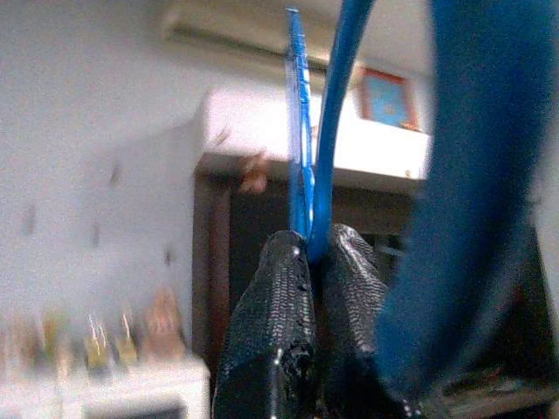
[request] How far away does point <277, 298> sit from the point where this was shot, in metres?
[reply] Approximately 0.065 metres.
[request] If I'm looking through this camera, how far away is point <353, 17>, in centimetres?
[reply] Around 6.8 centimetres.
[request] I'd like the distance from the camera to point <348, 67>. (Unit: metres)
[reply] It's 0.075 metres away.
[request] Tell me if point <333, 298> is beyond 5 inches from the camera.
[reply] Nope
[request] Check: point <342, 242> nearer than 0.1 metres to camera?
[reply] Yep
